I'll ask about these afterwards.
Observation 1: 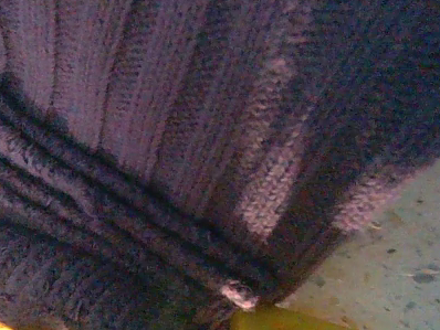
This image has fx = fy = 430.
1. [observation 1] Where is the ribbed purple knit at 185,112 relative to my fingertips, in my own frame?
0.000 m to the right, 0.049 m up and 0.005 m back.
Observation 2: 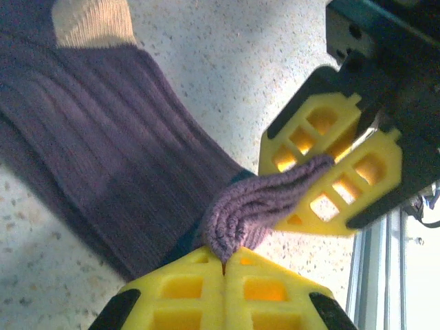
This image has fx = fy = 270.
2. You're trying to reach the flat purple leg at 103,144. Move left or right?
Left.
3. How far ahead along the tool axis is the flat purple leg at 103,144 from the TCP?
0.052 m.
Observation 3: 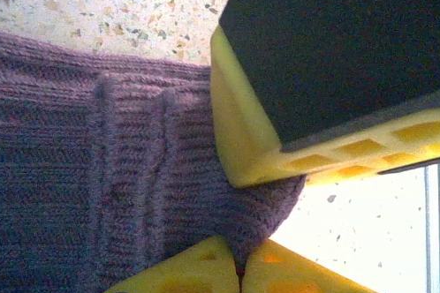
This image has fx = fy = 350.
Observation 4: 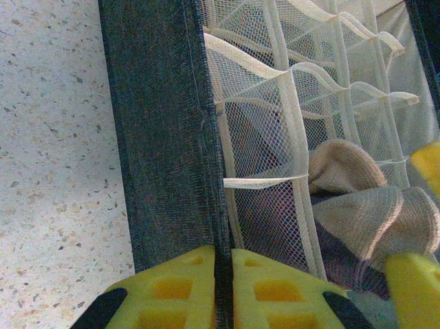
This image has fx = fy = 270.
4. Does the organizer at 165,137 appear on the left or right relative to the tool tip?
Left.
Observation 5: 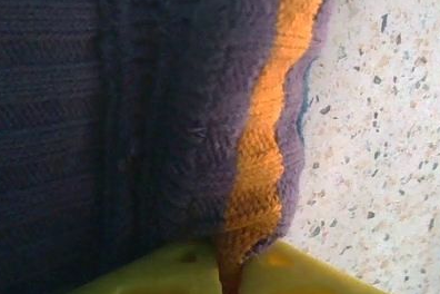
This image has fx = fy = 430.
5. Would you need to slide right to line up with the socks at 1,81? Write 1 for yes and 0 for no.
0
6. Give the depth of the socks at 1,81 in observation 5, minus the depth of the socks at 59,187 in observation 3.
-0.024 m.
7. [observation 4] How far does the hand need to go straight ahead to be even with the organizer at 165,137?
0.045 m.
